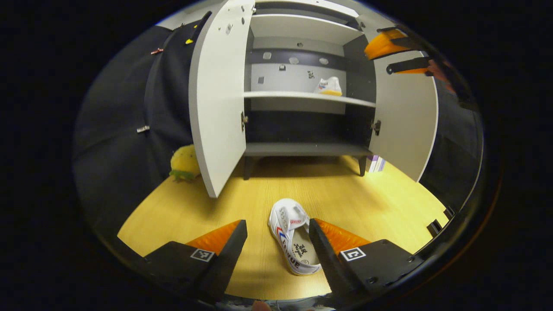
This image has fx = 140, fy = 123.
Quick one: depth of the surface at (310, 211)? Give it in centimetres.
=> Approximately 35.3 cm.
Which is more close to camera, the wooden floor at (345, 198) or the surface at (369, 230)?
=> The nearer one is the surface at (369, 230).
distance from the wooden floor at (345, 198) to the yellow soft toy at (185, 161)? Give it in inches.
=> About 23.6 in apart.
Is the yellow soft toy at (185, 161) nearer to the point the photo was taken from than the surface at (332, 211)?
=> no
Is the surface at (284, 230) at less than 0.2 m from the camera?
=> no
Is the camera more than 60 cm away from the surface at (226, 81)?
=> no
